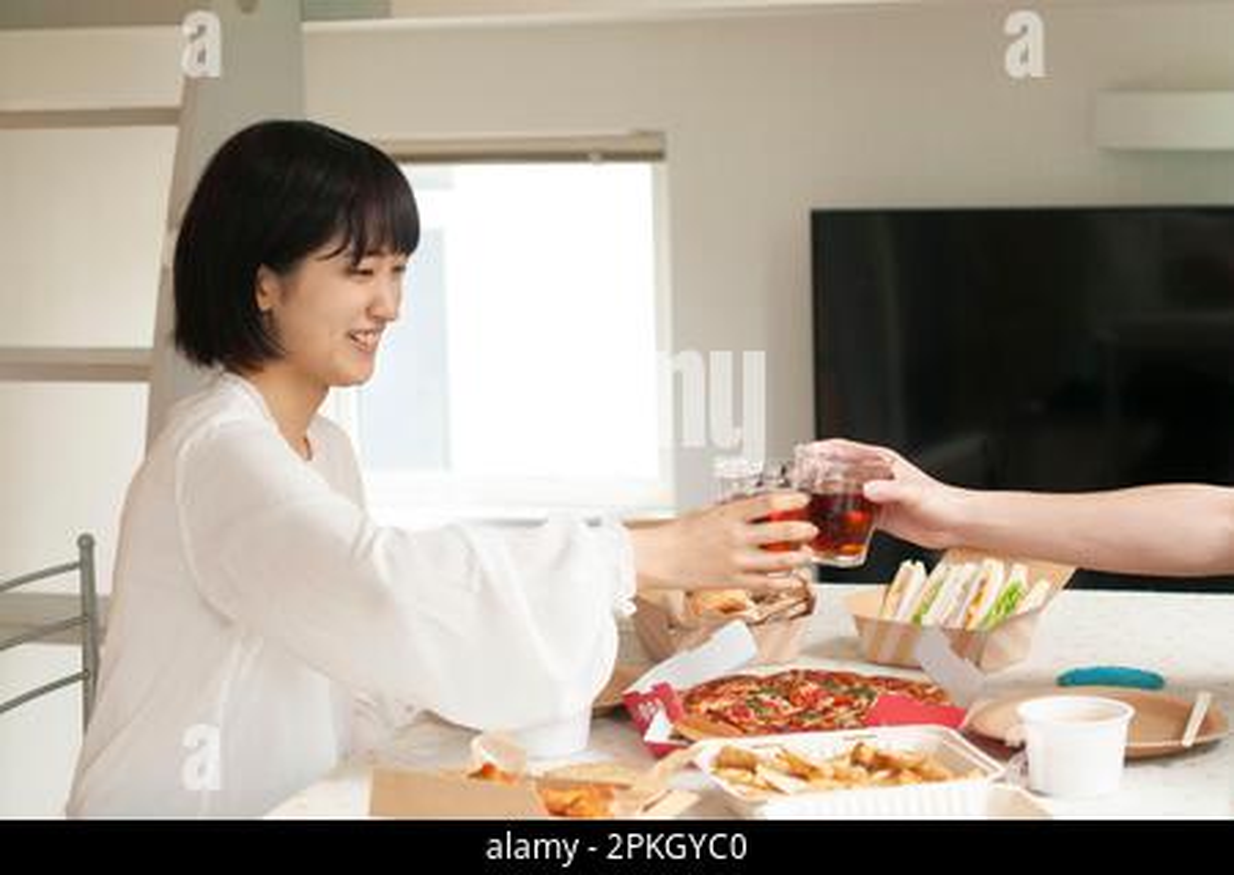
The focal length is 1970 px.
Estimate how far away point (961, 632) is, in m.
2.436
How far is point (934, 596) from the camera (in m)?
2.523
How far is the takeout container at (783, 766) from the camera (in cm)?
181.2
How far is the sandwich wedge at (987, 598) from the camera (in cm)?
246.1
